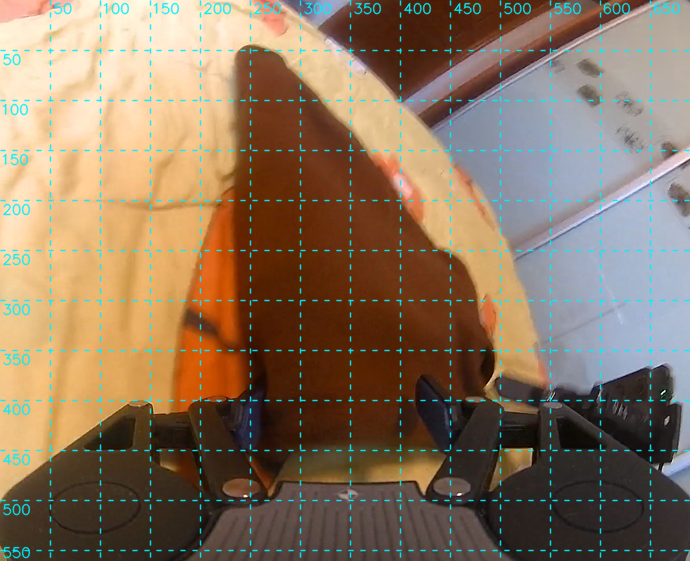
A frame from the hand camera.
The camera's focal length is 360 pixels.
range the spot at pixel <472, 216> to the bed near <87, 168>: 64 centimeters
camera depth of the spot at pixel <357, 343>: 15 centimeters
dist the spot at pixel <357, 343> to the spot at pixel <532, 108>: 146 centimeters
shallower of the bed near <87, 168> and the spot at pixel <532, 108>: The bed near <87, 168>
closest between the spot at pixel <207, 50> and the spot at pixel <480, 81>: The spot at pixel <207, 50>
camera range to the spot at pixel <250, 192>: 18 centimeters
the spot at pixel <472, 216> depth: 66 centimeters
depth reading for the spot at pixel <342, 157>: 24 centimeters
